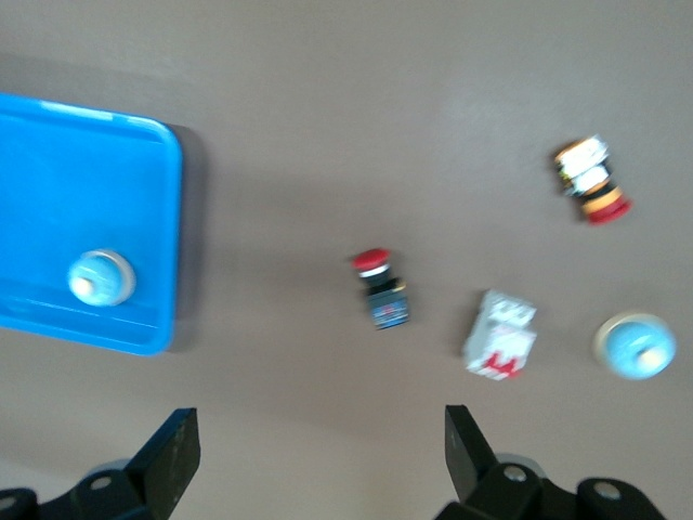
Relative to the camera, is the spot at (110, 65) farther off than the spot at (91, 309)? no
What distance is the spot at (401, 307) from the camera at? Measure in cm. 43.0 centimeters
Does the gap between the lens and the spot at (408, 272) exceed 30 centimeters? yes
